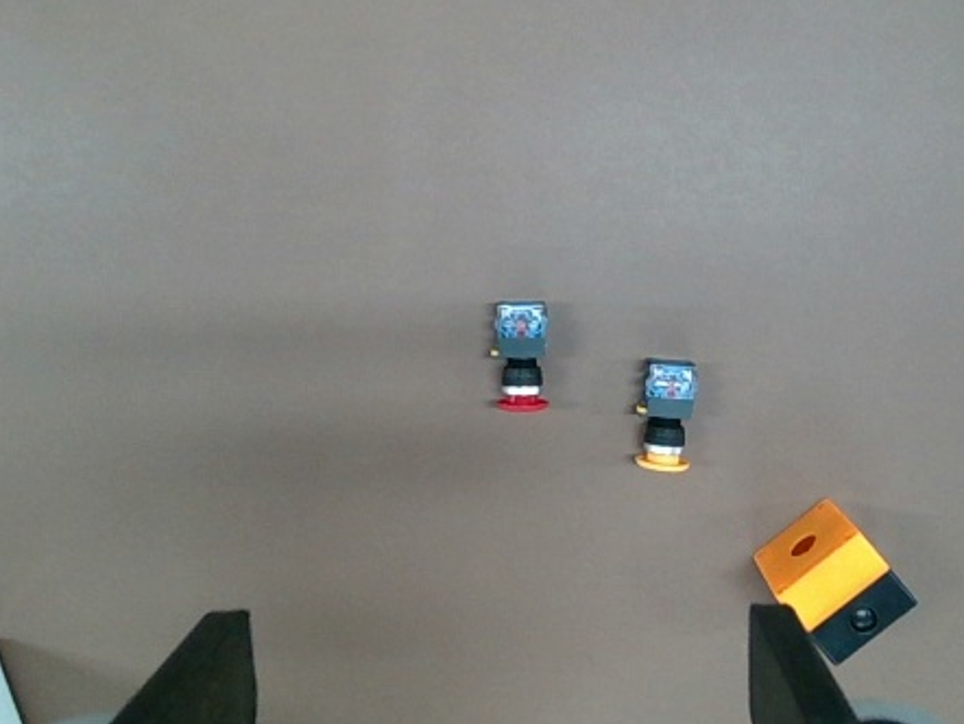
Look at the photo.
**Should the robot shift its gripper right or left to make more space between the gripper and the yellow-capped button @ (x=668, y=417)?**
left

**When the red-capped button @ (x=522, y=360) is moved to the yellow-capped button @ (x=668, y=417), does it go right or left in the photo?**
right

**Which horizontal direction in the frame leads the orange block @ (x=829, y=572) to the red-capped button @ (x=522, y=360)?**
left

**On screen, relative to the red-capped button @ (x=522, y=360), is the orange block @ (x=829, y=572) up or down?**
down

